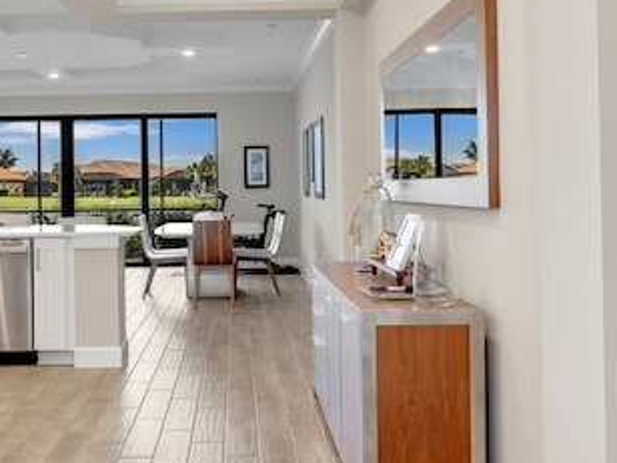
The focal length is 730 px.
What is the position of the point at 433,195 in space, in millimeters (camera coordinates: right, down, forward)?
(537, -164, 3287)

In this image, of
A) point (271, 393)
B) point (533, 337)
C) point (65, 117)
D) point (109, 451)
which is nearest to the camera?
point (533, 337)

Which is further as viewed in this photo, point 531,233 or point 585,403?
point 531,233

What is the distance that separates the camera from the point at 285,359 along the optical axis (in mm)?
5245

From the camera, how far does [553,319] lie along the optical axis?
184 centimetres

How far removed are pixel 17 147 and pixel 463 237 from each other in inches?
383

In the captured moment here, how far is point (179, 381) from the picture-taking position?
182 inches

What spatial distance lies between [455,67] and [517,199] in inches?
29.4

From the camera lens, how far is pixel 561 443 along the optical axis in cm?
183

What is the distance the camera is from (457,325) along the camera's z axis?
2.68 metres

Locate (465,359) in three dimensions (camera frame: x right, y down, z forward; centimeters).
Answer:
(54, 44, 268)

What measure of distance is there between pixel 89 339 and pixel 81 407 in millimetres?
1027

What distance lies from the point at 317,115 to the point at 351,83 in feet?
8.04

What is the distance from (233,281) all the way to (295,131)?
3.95 metres

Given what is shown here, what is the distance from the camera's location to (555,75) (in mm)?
1773

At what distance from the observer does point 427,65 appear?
3.38 m

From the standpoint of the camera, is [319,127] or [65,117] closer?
[319,127]

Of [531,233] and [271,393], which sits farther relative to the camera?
[271,393]

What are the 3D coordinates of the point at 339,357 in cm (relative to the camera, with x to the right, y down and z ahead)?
(12, 53, 315)

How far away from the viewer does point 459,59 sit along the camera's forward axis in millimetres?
2925

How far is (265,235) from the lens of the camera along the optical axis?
9.23 meters

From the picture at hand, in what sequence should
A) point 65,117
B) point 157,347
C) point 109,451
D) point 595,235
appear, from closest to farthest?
point 595,235
point 109,451
point 157,347
point 65,117

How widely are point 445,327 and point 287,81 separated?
8.19 meters
